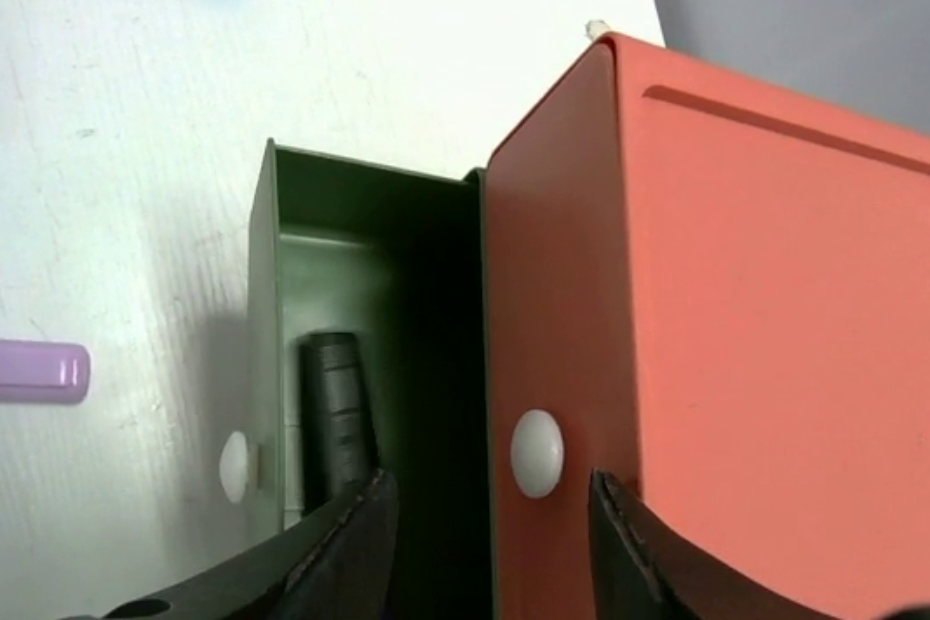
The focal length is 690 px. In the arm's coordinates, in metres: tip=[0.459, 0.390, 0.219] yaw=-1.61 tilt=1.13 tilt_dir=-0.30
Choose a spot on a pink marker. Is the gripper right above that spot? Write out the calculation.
Pink marker: at (2, 370)
Spot straight below the gripper: (304, 509)
Offset right in the picture: about -0.121 m
Offset up in the picture: about 0.050 m
Picture right, in the arm's axes = (cos(yaw), sin(yaw)) = (cos(-1.61), sin(-1.61)) = (-0.039, -0.999)
Picture up, in the arm's axes = (-sin(yaw), cos(yaw)) = (0.999, -0.039)
Move = offset right * picture right + offset up * picture up = -0.121 * (-0.039, -0.999) + 0.050 * (0.999, -0.039) = (0.055, 0.119) m
Target = tip + move = (0.459, 0.390) + (0.055, 0.119) = (0.514, 0.509) m
Distance to move = sqrt(0.055^2 + 0.119^2) = 0.131 m
Lined up (within 0.02 m)? 0.131 >= 0.02, so no
